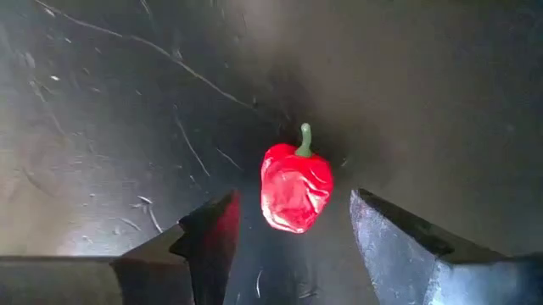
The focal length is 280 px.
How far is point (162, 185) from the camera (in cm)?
12.1
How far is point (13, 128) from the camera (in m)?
0.114
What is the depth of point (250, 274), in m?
0.133
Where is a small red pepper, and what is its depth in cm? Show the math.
Pixel: (295, 186)
Edges: (273, 146), (314, 223)
Span in the image = √((314 − 273)² + (223 − 146)²) = 87 px
True span ≈ 3.2 cm
Depth = focal length × true span / span in the image = 280 × 3.2 / 87 = 10.3 cm
